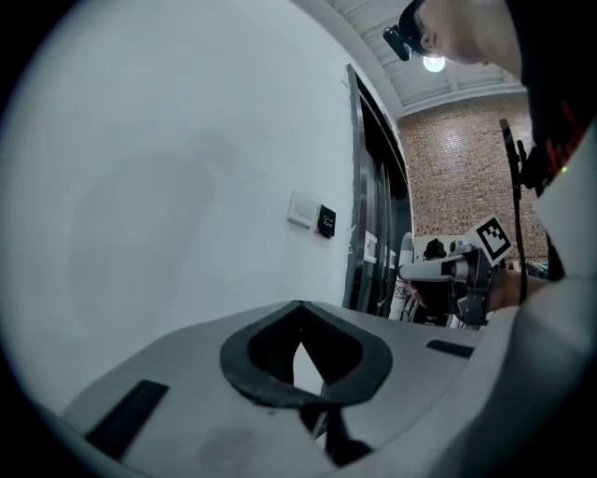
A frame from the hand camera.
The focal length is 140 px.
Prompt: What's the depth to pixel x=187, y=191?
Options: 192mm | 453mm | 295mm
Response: 192mm

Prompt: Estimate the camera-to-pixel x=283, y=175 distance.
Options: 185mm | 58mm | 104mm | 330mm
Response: 330mm

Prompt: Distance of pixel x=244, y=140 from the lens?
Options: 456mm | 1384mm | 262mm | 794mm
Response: 262mm

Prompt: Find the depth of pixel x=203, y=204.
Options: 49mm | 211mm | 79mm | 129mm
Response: 211mm

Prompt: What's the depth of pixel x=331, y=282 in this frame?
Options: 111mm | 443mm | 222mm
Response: 443mm

